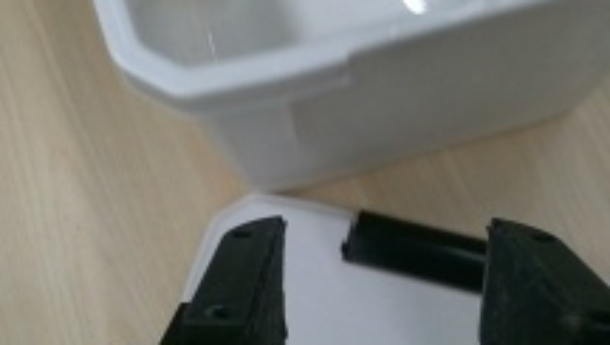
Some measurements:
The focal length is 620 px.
Q: Taking depth into account, what's the distance between the surface at (447, 236) and the surface at (557, 100)?
A: The distance of the surface at (447, 236) from the surface at (557, 100) is about 2.7 in.
Q: Could you figure out which of the surface at (348, 100) and the surface at (557, 100) is farther away?
A: For the surface at (348, 100) versus the surface at (557, 100), the deeper object is the surface at (557, 100).
Q: What's the range from the camera to the surface at (447, 236)?
A: The camera sees the surface at (447, 236) at a depth of 9.2 in.
